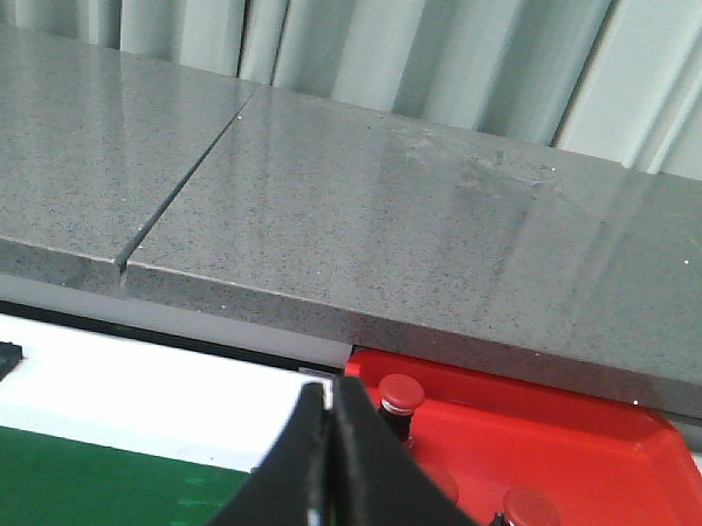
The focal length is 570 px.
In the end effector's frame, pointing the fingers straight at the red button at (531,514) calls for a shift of 13.4 centimetres right and 22.4 centimetres down.
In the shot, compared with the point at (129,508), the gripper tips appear higher.
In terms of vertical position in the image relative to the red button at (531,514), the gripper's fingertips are further up.
